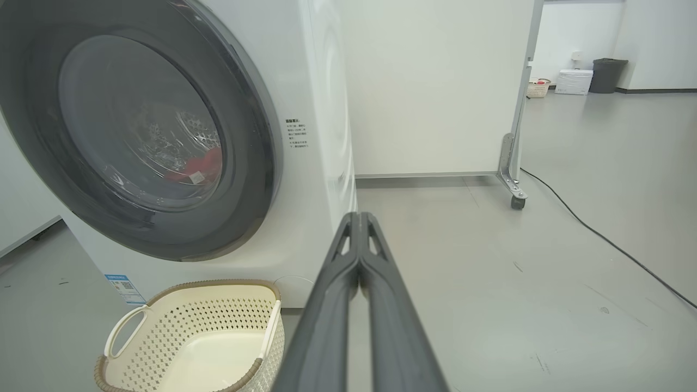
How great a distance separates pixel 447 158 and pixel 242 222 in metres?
0.821

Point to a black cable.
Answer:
(599, 234)

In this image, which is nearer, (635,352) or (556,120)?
(635,352)

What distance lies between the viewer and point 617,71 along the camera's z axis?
2.147 meters

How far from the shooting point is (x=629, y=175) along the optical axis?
3.404 feet

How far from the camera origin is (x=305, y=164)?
1.375 ft

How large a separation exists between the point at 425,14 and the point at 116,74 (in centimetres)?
76.9

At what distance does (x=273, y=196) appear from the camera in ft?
1.345

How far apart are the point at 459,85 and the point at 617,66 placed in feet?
7.859

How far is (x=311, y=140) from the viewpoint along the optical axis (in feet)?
1.307

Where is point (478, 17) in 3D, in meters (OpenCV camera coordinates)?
(0.381, -0.514, 0.758)

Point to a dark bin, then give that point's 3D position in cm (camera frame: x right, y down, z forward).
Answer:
(605, 75), at (222.1, -102.1, 218.9)

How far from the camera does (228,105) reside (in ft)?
1.149

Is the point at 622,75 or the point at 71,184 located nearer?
the point at 71,184

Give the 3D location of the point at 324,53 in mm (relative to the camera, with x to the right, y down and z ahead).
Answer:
(-32, -210, 397)

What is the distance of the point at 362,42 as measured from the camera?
82.8 centimetres

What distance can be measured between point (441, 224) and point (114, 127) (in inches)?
34.06

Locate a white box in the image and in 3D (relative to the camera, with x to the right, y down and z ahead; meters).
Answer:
[570,81], at (1.993, -1.010, 2.307)

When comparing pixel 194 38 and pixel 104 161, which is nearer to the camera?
pixel 194 38

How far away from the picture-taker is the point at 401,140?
3.247 ft
